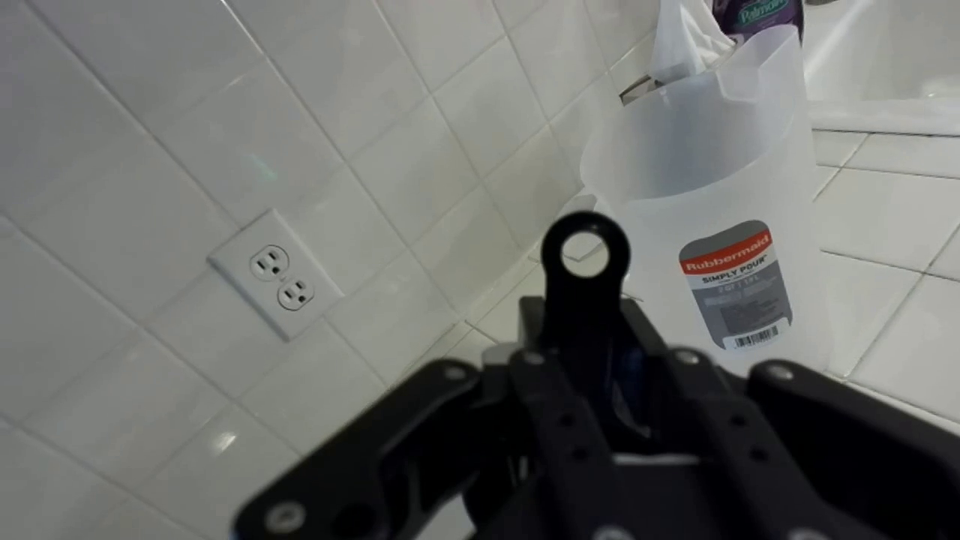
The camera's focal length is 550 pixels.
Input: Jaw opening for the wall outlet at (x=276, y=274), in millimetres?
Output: About 71 millimetres, judging by the image.
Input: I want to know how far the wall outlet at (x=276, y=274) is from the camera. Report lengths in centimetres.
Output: 50.9 centimetres from the camera.
